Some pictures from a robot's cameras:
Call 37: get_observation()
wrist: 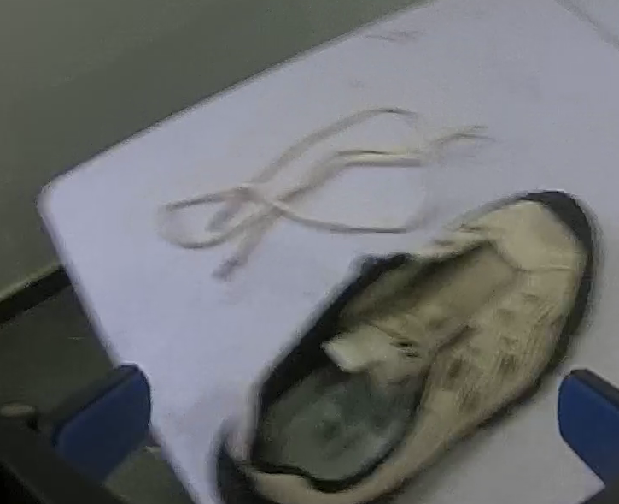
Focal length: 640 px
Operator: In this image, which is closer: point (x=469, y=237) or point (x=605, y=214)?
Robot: Point (x=469, y=237).
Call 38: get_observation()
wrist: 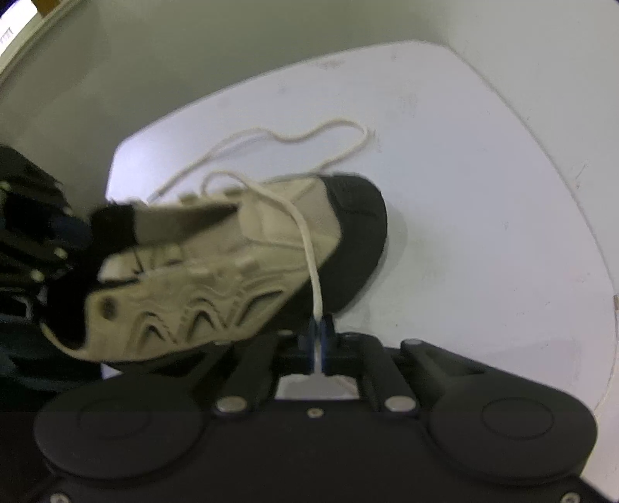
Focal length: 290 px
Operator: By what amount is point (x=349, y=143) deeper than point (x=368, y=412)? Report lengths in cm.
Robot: About 21.8 cm.
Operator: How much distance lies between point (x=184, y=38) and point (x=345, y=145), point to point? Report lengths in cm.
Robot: About 59.6 cm.
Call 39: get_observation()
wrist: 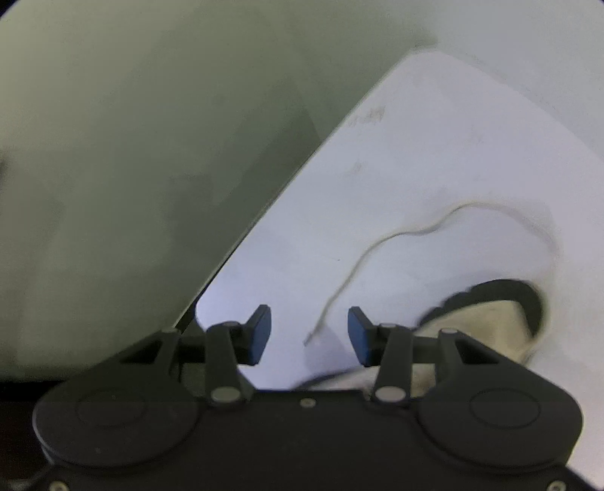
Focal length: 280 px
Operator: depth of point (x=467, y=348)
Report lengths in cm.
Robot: About 7.8 cm.
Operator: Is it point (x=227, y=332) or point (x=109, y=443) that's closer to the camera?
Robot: Point (x=109, y=443).
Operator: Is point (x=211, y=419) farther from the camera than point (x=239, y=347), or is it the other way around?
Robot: Point (x=239, y=347).
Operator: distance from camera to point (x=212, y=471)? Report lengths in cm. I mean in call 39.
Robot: About 3.5 cm.
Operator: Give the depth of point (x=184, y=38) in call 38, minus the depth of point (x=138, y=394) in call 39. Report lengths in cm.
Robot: 43.1 cm.
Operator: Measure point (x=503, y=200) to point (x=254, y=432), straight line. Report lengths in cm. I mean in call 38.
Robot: About 26.6 cm.
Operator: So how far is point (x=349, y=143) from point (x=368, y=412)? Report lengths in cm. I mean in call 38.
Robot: About 27.0 cm.
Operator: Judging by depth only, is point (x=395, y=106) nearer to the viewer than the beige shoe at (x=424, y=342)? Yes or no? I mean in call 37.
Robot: No.
